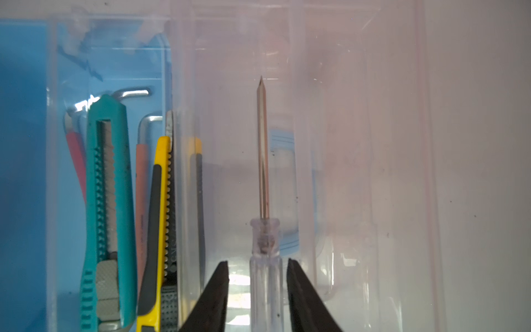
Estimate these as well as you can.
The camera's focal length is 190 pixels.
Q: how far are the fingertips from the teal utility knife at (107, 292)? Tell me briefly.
Close to 10 cm.
